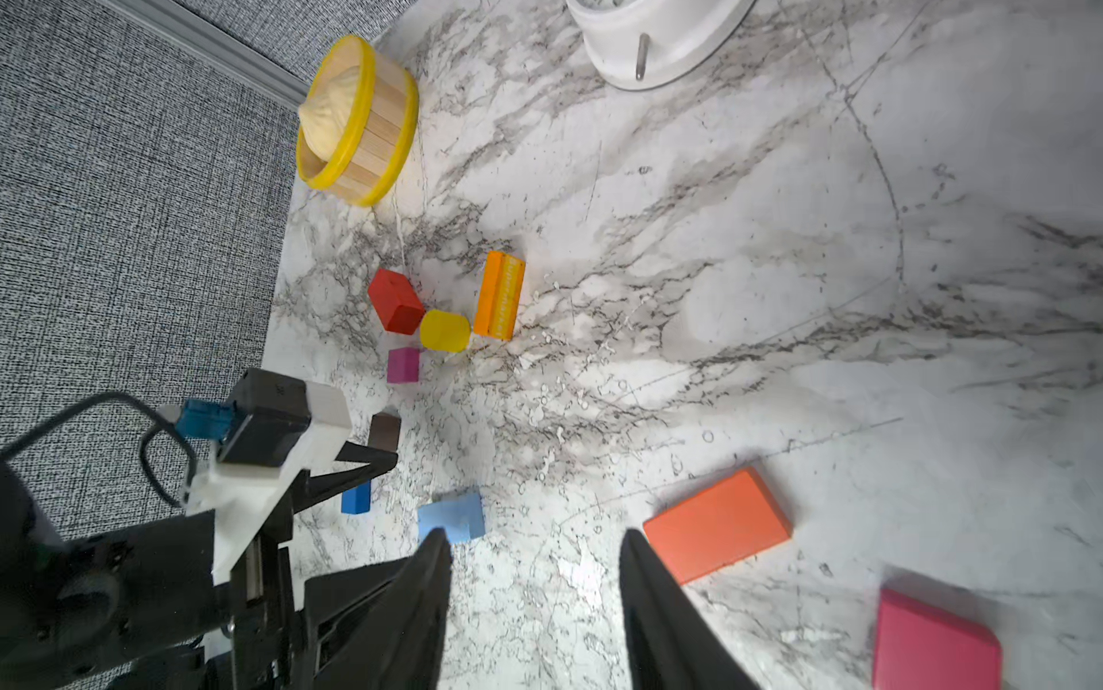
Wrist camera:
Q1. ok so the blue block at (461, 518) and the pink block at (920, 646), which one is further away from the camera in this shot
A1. blue block

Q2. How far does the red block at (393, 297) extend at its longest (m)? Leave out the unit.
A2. 0.067

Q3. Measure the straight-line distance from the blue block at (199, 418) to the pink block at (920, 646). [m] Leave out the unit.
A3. 0.282

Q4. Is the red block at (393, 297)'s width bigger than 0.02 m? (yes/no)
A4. Yes

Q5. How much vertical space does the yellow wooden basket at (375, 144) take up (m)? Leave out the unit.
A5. 0.062

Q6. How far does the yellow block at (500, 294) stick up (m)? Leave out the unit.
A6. 0.028

